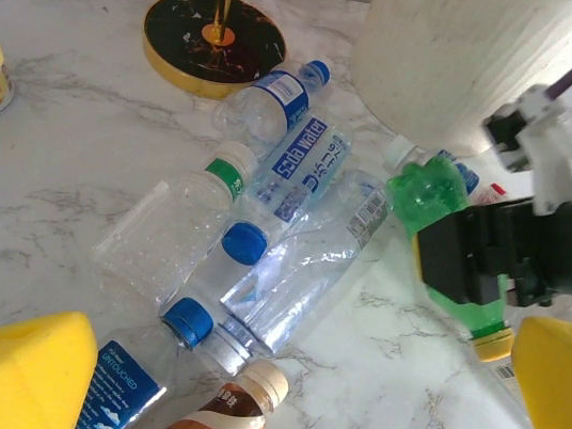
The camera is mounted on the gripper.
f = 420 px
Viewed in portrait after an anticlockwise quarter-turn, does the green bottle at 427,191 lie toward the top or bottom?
Top.
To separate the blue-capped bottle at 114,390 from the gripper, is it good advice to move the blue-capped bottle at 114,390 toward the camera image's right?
No.
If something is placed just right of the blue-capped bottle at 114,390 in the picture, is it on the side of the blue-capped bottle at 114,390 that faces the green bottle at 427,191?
Yes.
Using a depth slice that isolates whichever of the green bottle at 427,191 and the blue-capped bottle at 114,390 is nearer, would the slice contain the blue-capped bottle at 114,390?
Yes.
